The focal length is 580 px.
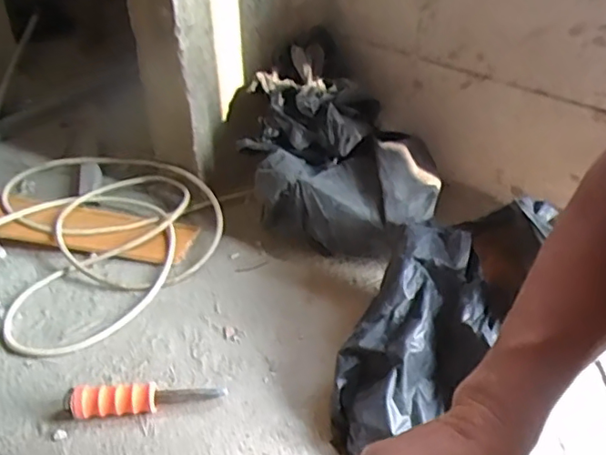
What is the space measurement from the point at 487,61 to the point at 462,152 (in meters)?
0.15

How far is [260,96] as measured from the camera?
0.92 meters

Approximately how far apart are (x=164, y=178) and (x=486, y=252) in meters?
0.53

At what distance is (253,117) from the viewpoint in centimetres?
93.6

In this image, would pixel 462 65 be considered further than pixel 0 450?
Yes

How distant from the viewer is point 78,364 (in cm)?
69.3

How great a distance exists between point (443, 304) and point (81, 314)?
0.47 meters

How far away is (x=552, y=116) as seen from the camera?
78.8 cm

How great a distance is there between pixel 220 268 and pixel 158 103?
0.964ft

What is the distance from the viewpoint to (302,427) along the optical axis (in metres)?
0.64

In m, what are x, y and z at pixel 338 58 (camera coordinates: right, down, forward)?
(0.055, -0.264, 0.902)

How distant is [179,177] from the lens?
0.94 meters

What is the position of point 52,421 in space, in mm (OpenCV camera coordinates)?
(-274, 213, 631)

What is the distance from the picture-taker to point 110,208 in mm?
932

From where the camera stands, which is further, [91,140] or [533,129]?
[91,140]

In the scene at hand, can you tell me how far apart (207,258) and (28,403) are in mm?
304

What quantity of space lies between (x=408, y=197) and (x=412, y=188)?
0.03 meters

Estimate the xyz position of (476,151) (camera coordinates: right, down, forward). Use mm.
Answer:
(269, -118, 894)

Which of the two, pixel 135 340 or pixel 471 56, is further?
pixel 471 56

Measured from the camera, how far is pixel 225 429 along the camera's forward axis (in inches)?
24.55

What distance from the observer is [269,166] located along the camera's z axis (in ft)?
2.71

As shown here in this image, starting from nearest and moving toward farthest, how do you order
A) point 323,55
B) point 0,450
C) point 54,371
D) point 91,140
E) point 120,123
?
point 0,450 < point 54,371 < point 323,55 < point 120,123 < point 91,140

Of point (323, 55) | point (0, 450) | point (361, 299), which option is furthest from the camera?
point (323, 55)
